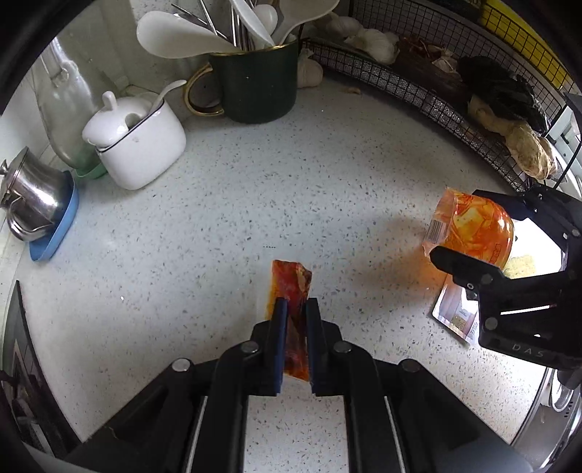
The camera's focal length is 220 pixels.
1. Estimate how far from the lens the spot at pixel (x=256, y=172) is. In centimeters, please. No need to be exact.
18 cm
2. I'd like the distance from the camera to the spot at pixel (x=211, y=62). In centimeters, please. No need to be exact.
13 cm
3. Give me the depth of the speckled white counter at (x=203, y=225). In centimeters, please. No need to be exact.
16 cm
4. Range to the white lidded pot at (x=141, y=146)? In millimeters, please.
132 mm
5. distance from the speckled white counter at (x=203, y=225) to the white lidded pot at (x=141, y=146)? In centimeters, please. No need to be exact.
9 cm
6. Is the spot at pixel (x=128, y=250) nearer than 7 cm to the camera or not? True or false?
false
